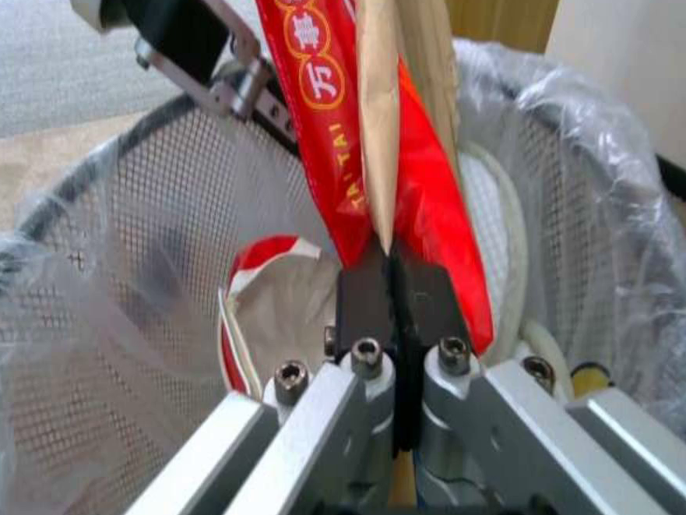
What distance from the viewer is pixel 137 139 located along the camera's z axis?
20.4cm

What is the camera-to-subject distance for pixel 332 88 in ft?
0.465

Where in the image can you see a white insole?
[502, 211]

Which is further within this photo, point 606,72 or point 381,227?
point 606,72

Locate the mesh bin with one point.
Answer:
(156,211)

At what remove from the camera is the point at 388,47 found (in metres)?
0.136

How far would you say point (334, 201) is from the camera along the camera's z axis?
0.466ft

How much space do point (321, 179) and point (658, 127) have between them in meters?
1.194

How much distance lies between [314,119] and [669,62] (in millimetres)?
1177

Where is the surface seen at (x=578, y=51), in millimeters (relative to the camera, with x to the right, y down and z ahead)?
(714, -467, 1119)

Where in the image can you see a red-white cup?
(269,291)

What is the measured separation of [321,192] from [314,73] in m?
0.033

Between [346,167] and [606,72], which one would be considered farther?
[606,72]

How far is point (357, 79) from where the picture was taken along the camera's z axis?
0.143 m

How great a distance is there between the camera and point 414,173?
0.466 ft

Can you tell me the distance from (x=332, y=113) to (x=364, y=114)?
0.013 meters

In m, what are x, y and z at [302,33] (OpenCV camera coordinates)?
(-0.015, -0.063, 0.142)

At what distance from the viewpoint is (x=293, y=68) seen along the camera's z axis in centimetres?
14.2

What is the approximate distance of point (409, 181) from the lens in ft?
0.465
